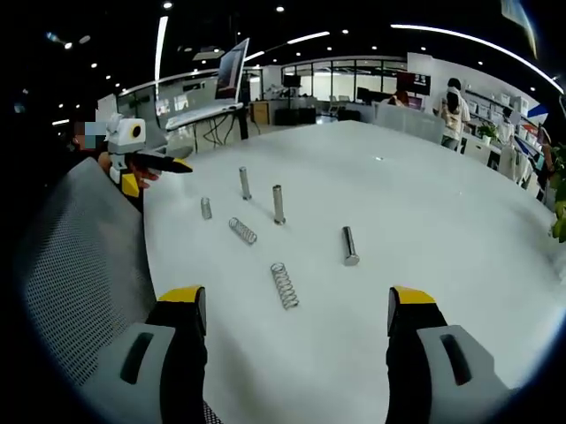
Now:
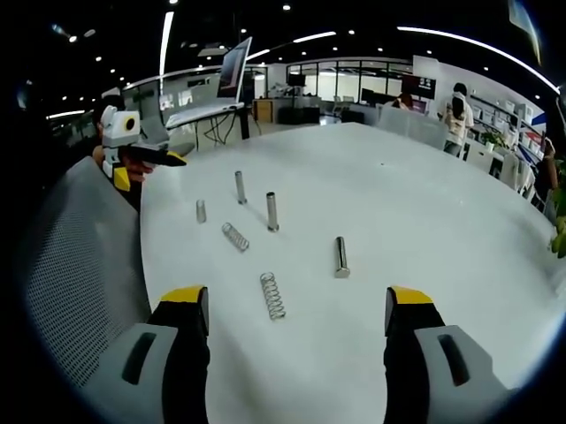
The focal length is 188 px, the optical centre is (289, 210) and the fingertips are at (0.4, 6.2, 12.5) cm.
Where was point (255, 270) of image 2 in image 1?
[264, 262]
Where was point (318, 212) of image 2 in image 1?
[323, 205]
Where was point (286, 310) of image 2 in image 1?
[299, 299]
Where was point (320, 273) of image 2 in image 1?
[329, 262]
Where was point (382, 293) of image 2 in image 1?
[385, 292]
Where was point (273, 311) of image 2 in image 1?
[286, 300]
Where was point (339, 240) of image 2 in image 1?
[346, 230]
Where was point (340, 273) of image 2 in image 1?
[350, 260]
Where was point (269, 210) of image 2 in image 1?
[275, 203]
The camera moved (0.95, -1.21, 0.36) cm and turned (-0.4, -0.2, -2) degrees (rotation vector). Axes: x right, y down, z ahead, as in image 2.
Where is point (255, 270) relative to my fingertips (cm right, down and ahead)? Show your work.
Match in image 1: (264, 262)
Lens distortion: too large to triangulate
Depth by eye ≈ 20.7 cm
Right of the camera ≈ -4.0 cm
Down from the camera ≈ 7.0 cm
Offset = (right, down, depth) - fingertips = (-4.0, 7.0, 20.7) - (0.4, 6.2, 12.5) = (-4.4, 0.8, 8.2) cm
Is that point where the fingertips would close? no
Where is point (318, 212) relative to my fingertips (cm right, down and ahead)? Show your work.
Match in image 1: (323, 205)
Lens distortion: small
With the camera's turn undone = (323, 205) rotated by (0.4, 0.2, 2) degrees = (324, 205)
Disparity in y = 205 - 212 = -7 px, too small to triangulate
Depth by eye ≈ 29.8 cm
Right of the camera = (x - centre x) × depth / focal length = (318 - 289) × 29.8 / 188 = 4.6 cm
Down from the camera = (y - centre y) × depth / focal length = (212 - 210) × 29.8 / 188 = 0.3 cm
Offset = (right, down, depth) - fingertips = (4.6, 0.3, 29.8) - (0.4, 6.2, 12.5) = (4.2, -5.9, 17.3) cm
Is that point where the fingertips would close? no
